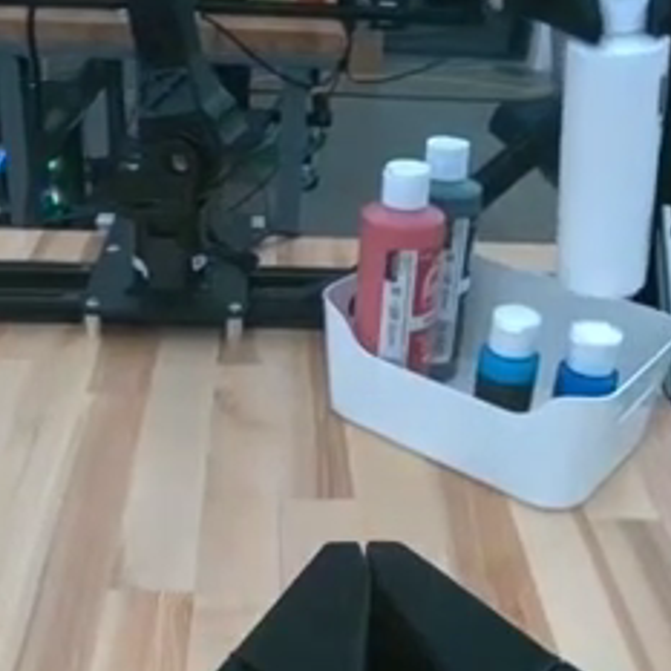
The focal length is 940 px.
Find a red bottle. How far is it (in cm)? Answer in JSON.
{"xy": [398, 223], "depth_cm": 54.0}
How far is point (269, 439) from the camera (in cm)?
59.9
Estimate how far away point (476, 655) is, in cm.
7.6
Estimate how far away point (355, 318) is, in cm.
58.6
